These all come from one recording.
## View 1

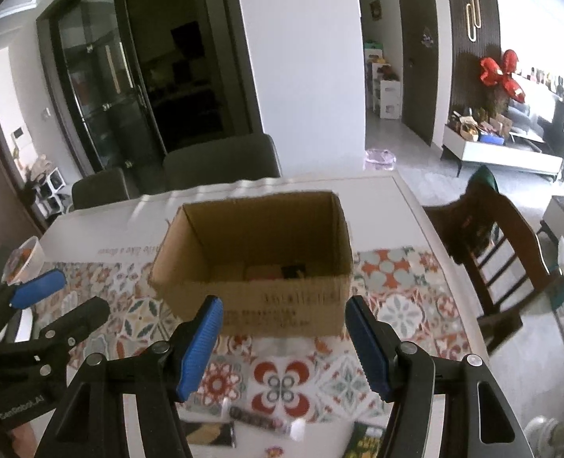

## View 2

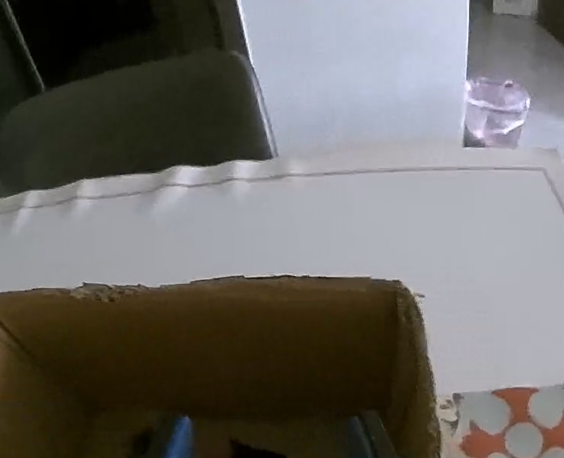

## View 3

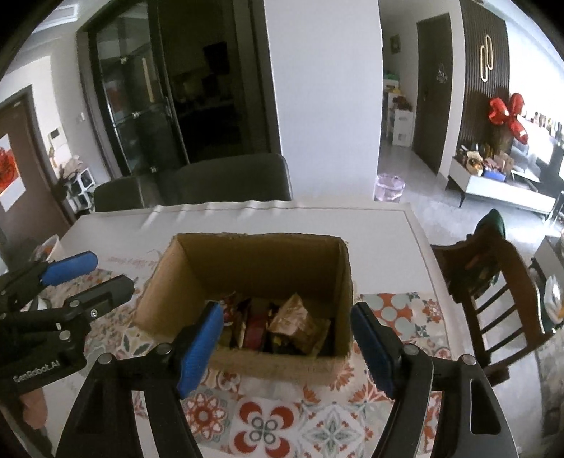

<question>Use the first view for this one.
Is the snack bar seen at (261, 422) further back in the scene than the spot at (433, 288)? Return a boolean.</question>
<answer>false</answer>
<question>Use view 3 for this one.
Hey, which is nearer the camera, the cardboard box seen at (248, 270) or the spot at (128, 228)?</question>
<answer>Of the two, the cardboard box seen at (248, 270) and the spot at (128, 228), the one nearest the camera is the cardboard box seen at (248, 270).</answer>
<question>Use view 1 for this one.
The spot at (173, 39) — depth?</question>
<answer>The z-distance from the camera to the spot at (173, 39) is 106.4 cm.</answer>
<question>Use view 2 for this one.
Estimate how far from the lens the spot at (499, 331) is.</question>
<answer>The range from the camera to the spot at (499, 331) is 32.6 cm.</answer>
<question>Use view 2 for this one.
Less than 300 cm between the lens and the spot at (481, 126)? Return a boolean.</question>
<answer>true</answer>
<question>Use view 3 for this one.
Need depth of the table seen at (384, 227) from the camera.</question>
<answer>Seen from the camera, the table seen at (384, 227) lies at a depth of 47.6 cm.</answer>
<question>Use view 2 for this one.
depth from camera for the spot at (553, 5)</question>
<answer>In camera coordinates, the spot at (553, 5) has a depth of 241.7 cm.</answer>
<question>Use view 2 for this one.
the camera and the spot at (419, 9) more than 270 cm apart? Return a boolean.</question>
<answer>false</answer>
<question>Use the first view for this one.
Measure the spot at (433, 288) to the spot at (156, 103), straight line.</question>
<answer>A string stretched from the spot at (433, 288) to the spot at (156, 103) would measure 174.3 cm.</answer>
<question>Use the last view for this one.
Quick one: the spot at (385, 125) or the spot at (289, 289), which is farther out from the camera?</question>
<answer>Of the two, the spot at (289, 289) and the spot at (385, 125), the farther is the spot at (385, 125).</answer>
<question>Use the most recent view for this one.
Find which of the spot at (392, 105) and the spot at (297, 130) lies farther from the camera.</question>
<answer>When the spot at (392, 105) and the spot at (297, 130) are compared by camera distance, the farther is the spot at (392, 105).</answer>
